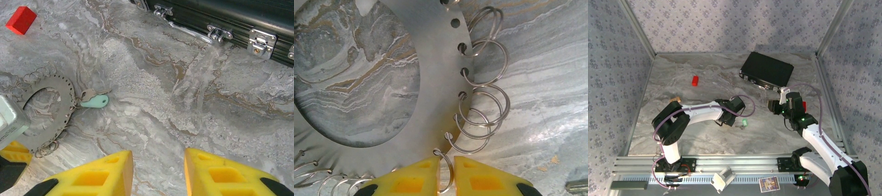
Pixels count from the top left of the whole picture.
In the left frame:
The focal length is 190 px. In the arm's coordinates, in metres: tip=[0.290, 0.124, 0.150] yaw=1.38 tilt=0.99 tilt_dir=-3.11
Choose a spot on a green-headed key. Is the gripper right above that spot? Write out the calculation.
Green-headed key: at (94, 101)
Spot straight below the gripper: (198, 176)
Offset right in the picture ≈ -0.144 m
Offset up in the picture ≈ 0.110 m
Picture right, in the arm's axes = (cos(yaw), sin(yaw)) = (cos(1.38), sin(1.38)) = (0.190, 0.982)
Picture up, in the arm's axes = (-sin(yaw), cos(yaw)) = (-0.982, 0.190)
Move = offset right * picture right + offset up * picture up = -0.144 * (0.190, 0.982) + 0.110 * (-0.982, 0.190) = (-0.135, -0.121) m
Goal = tip + move = (0.290, 0.124) + (-0.135, -0.121) = (0.155, 0.003) m
Distance to move = sqrt((-0.135)^2 + (-0.121)^2) = 0.181 m
Lined up (within 0.02 m)? 0.181 >= 0.02, so no
